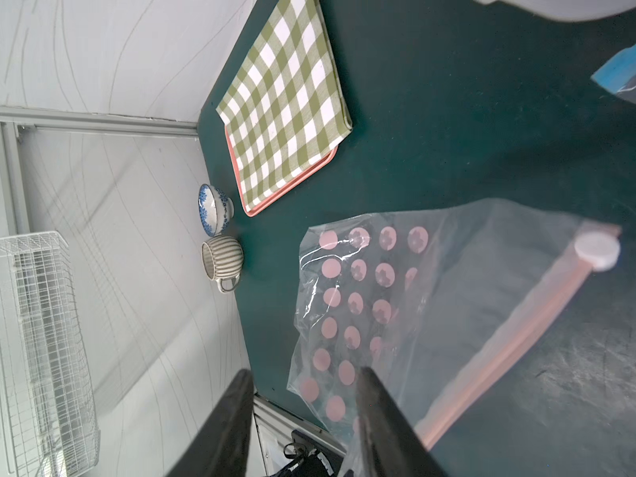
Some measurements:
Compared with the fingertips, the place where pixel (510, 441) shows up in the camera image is lower.
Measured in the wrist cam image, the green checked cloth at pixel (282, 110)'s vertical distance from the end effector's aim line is 0.06 m up.
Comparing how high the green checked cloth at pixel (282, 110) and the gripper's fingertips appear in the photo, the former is higher.
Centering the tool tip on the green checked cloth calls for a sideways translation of 0.03 m to the left.
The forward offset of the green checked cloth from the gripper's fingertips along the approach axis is 0.41 m.
